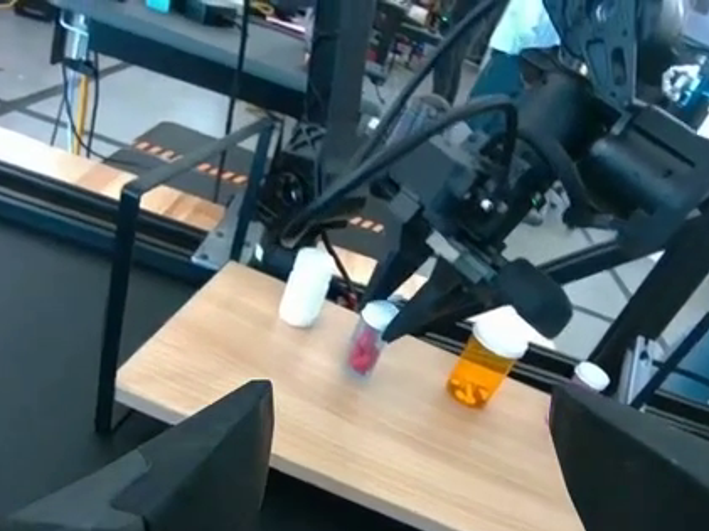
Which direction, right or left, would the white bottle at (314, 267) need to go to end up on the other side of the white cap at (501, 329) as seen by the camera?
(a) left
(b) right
(b) right
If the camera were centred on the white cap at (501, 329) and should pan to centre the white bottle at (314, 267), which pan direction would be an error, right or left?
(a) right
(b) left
(a) right
